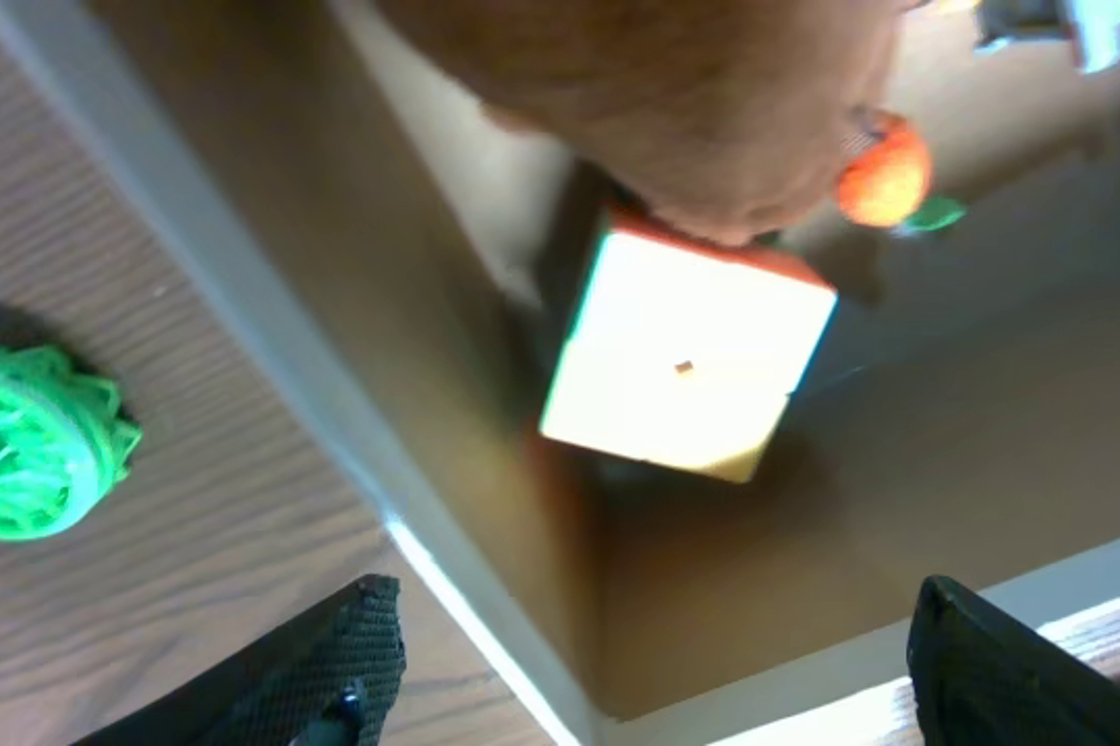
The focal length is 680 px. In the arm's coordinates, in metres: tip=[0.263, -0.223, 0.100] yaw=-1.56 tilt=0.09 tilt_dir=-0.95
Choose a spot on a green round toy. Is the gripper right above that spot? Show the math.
Green round toy: pixel (57, 442)
Where the gripper would land: (622, 417)
Error right in the image ≈ -0.147 m
Error up in the image ≈ -0.018 m
Image right, in the arm's axes = (cos(yaw), sin(yaw)) = (cos(-1.56), sin(-1.56)) = (0.011, -1.000)
Image up, in the arm's axes = (-sin(yaw), cos(yaw)) = (1.000, 0.011)
Move = error right × image right + error up × image up = -0.147 × (0.011, -1.000) + (-0.018) × (1.000, 0.011) = (-0.020, 0.147) m
Target = tip + move = (0.263, -0.223) + (-0.020, 0.147) = (0.243, -0.076) m
Distance to move = √((-0.020)² + 0.147²) = 0.148 m
Lined up (within 0.02 m)? 0.148 ≥ 0.02, so no
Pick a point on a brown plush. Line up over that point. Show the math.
Brown plush: pixel (708, 94)
Where the gripper would land: (622, 417)
Error right in the image ≈ 0.012 m
Error up in the image ≈ 0.067 m
Image right, in the arm's axes = (cos(yaw), sin(yaw)) = (cos(-1.56), sin(-1.56)) = (0.011, -1.000)
Image up, in the arm's axes = (-sin(yaw), cos(yaw)) = (1.000, 0.011)
Move = error right × image right + error up × image up = 0.012 × (0.011, -1.000) + 0.067 × (1.000, 0.011) = (0.067, -0.011) m
Target = tip + move = (0.263, -0.223) + (0.067, -0.011) = (0.330, -0.234) m
Distance to move = √(0.067² + (-0.011)²) = 0.068 m
Lined up before moving (within 0.02 m)? 0.068 ≥ 0.02, so no
